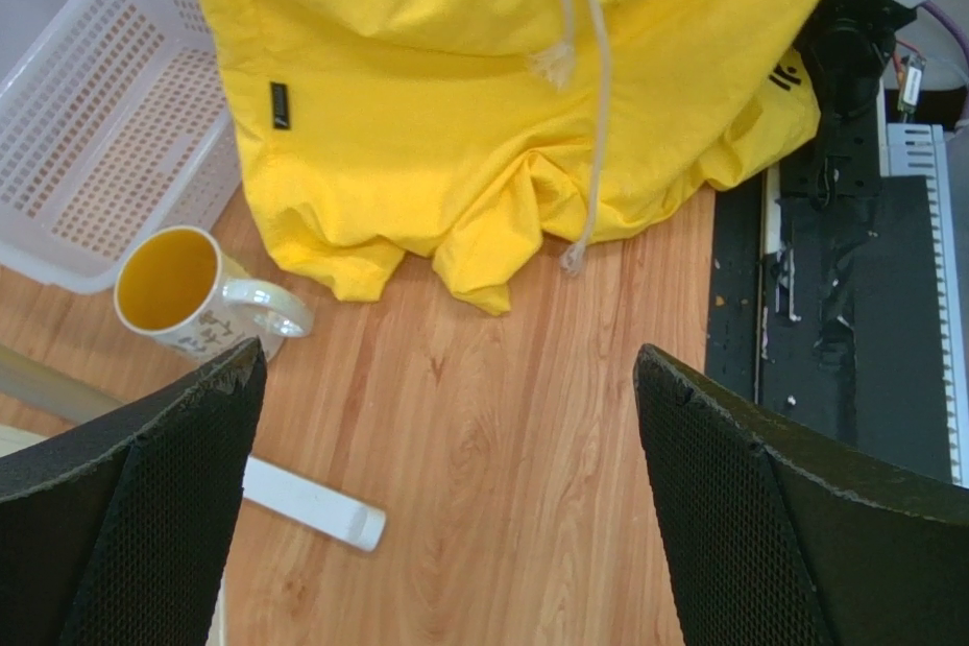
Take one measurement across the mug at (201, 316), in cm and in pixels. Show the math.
True size ~ 7.7 cm
Edges: (177, 350), (239, 265)
Size in pixels = sqrt((239 - 177)**2 + (350 - 265)**2) = 105 px
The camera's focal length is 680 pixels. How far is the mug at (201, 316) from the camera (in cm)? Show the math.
Depth = focal length * true size / size in pixels = 680 * 7.7 / 105 = 49.9 cm
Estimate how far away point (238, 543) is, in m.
0.524
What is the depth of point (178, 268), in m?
0.529
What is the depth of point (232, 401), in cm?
12.8
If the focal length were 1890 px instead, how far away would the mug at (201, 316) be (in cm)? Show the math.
Depth = focal length * true size / size in pixels = 1890 * 7.7 / 105 = 138.6 cm
